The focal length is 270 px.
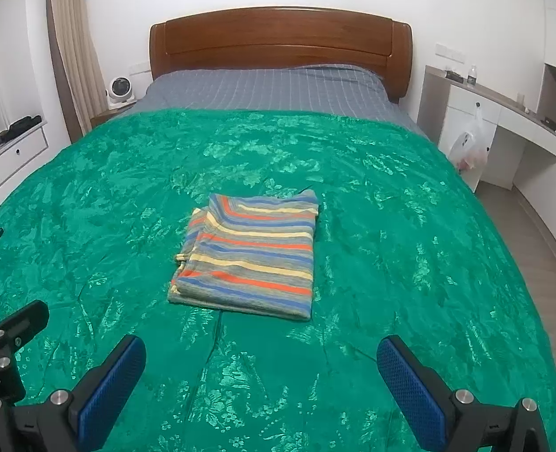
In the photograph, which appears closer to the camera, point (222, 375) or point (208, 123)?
point (222, 375)

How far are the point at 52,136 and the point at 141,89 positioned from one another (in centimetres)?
86.5

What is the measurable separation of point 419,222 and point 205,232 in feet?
1.35

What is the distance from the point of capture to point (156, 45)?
154.8 centimetres

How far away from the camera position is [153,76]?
1686 millimetres

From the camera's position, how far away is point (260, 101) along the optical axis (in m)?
1.23

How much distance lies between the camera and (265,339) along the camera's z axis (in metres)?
0.31

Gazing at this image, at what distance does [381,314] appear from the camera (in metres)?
0.34

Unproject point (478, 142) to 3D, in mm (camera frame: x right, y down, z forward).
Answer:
(1227, -553, 1291)

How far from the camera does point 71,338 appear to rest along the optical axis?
285 mm

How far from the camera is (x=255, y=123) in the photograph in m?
0.94

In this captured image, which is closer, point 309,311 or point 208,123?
point 309,311

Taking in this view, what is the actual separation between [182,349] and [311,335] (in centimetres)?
16.2

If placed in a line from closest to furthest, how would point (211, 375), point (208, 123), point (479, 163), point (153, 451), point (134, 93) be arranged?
1. point (153, 451)
2. point (211, 375)
3. point (208, 123)
4. point (479, 163)
5. point (134, 93)

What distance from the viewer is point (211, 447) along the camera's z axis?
0.21 m

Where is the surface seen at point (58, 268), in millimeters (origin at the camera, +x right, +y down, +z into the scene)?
(-407, 66, 385)

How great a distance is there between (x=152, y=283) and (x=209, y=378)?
0.18m

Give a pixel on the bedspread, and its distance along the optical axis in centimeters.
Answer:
(411,264), 42.0 centimeters
